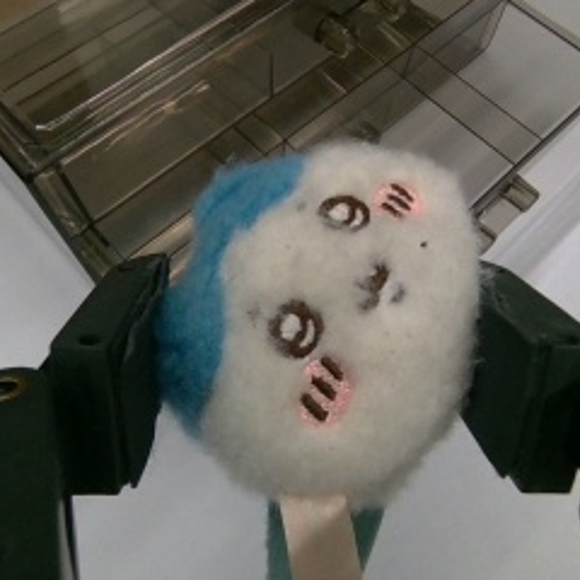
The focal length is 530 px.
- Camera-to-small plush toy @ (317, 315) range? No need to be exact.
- Relative to the camera, the small plush toy @ (317, 315) sits at a depth of 69 millimeters.
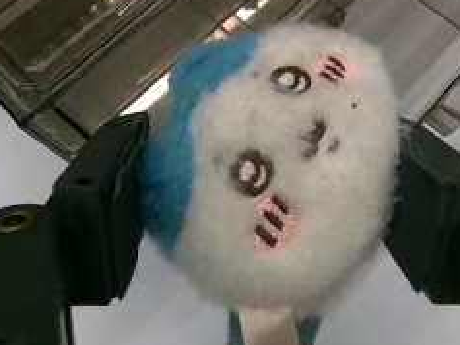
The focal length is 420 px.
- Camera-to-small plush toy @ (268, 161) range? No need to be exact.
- Relative to the camera, the small plush toy @ (268, 161) sits at a depth of 68 millimeters.
